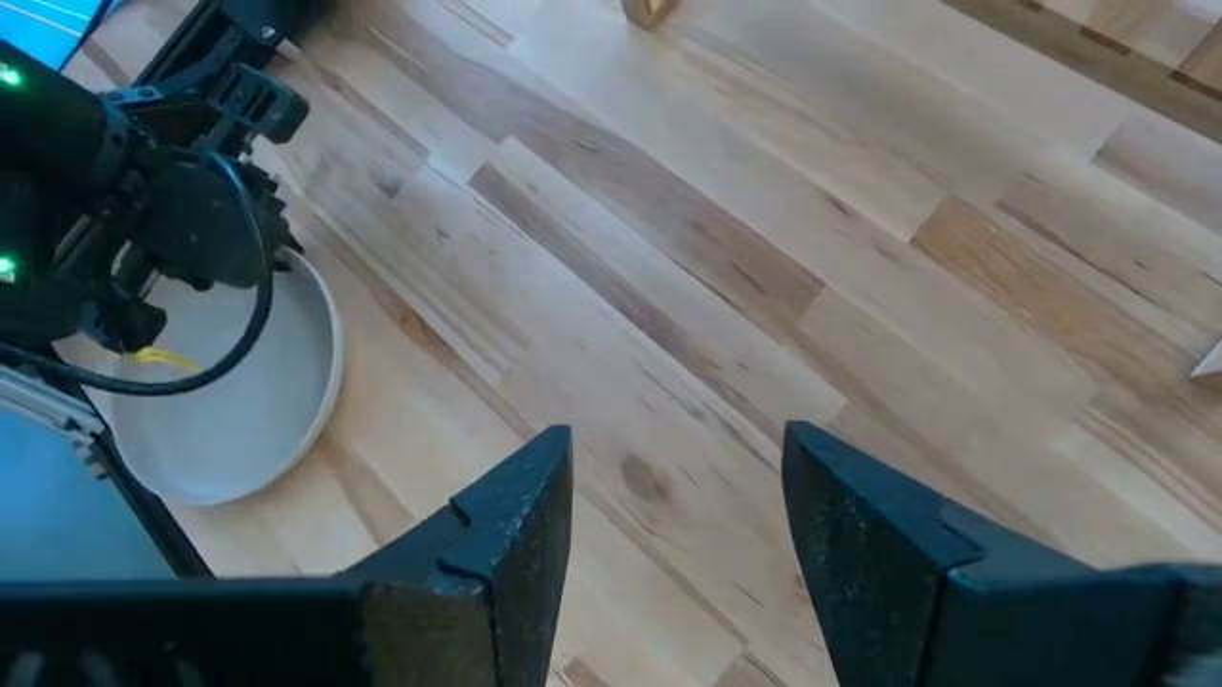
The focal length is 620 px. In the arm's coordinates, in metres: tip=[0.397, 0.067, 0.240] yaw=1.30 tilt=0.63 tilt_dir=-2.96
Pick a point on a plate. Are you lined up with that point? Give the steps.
Plate: pixel (239, 409)
Spot straight below the gripper: (778, 462)
Offset right in the picture: about -0.369 m
Offset up in the picture: about 0.037 m
Picture right, in the arm's axes = (cos(yaw), sin(yaw)) = (cos(1.30), sin(1.30)) = (0.267, 0.964)
Picture up, in the arm's axes = (-sin(yaw), cos(yaw)) = (-0.964, 0.267)
Move = offset right * picture right + offset up * picture up = -0.369 * (0.267, 0.964) + 0.037 * (-0.964, 0.267) = (-0.134, -0.346) m
Goal = tip + move = (0.397, 0.067) + (-0.134, -0.346) = (0.263, -0.279) m
Length of the move = sqrt((-0.134)^2 + (-0.346)^2) = 0.371 m
Lined up (within 0.02 m)? 0.371 >= 0.02, so no
